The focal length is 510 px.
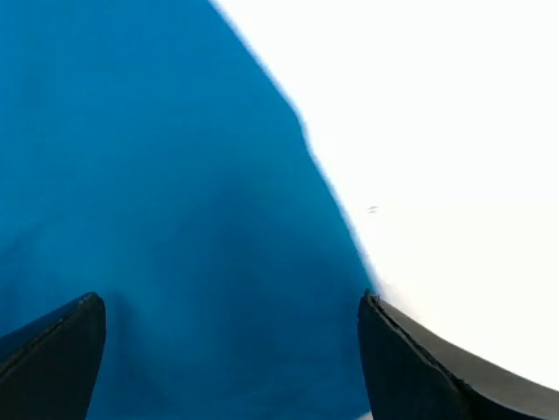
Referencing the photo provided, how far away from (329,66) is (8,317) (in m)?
0.142

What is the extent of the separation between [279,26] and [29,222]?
11.0 cm

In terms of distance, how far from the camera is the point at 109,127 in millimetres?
172

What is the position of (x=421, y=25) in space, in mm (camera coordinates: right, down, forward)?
(49, -64, 184)

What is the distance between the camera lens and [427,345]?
3.99 inches

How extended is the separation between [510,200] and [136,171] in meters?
0.133

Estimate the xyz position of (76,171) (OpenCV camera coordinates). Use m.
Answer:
(-0.070, -0.013, 0.171)

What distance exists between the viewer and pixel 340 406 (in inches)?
7.08

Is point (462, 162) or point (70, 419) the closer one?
point (70, 419)

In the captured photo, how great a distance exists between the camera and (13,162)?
0.556 feet

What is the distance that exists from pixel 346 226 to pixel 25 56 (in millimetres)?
124

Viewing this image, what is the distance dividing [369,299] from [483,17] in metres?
0.113

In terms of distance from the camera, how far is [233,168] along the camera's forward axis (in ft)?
0.576

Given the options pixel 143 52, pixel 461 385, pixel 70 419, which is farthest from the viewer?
pixel 143 52

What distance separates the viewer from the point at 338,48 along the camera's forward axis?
181 mm

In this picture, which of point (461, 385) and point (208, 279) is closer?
point (461, 385)

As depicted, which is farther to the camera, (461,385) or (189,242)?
(189,242)

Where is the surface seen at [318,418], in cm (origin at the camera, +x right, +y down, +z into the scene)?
(1.4, 7.5, 17.9)

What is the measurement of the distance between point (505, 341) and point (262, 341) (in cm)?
8.9

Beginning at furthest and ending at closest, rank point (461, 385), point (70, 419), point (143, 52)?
1. point (143, 52)
2. point (70, 419)
3. point (461, 385)

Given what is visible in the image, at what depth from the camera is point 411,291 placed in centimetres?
18.3

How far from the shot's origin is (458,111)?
0.185m

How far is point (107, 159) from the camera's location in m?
0.172
